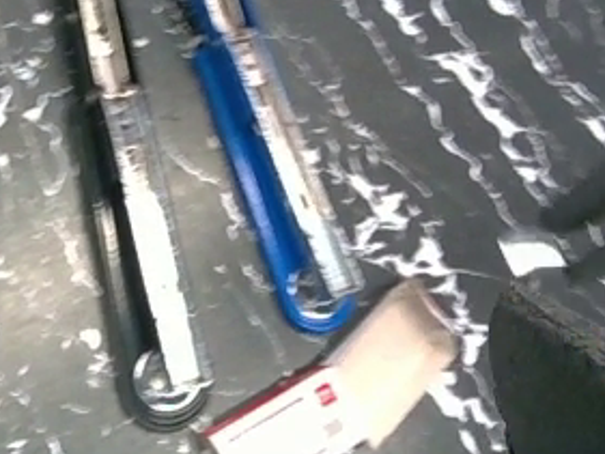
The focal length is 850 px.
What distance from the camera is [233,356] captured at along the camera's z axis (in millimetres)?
398

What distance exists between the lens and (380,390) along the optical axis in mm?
415

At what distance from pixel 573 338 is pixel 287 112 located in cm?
30.4

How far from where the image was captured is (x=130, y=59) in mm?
381

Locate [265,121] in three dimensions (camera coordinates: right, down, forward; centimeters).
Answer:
(-1.8, -5.0, 40.0)

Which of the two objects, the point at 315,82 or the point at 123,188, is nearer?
the point at 123,188

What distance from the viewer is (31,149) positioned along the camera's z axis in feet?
1.243

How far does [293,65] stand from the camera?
1.464 ft

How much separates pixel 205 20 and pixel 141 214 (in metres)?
0.109

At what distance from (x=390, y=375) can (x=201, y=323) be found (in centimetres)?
9.8

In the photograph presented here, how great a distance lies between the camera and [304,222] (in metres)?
0.396

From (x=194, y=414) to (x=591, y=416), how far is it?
0.973 ft

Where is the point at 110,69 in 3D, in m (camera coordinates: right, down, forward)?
(-0.087, -0.071, 0.374)

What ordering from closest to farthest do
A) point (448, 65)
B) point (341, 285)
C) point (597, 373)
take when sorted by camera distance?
point (597, 373) < point (341, 285) < point (448, 65)

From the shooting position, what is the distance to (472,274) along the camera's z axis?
1.523 feet

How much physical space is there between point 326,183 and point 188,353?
0.127 meters

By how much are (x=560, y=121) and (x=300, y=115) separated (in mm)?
172

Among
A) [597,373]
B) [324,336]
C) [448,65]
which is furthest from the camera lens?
[448,65]

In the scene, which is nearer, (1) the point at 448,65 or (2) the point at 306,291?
(2) the point at 306,291

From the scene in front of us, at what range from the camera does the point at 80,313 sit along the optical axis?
1.222 ft

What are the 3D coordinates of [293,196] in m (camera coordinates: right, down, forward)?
(-0.005, -0.014, 0.398)

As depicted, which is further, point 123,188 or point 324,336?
point 324,336

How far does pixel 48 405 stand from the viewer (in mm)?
359
